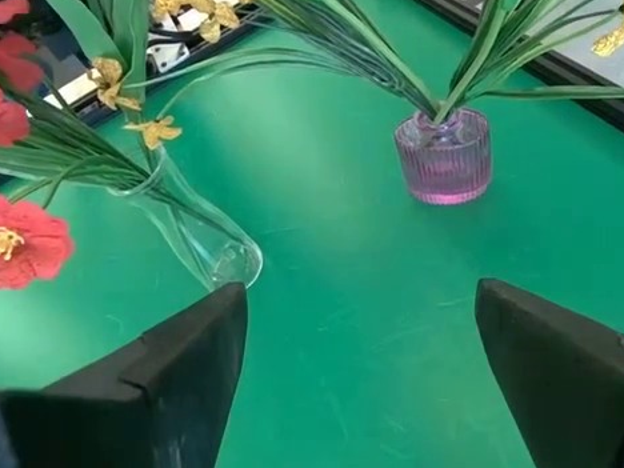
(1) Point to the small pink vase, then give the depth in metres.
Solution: (443, 155), 0.319 meters
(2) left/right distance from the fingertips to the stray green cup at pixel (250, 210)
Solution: No stray green cup in view, so I can't say.
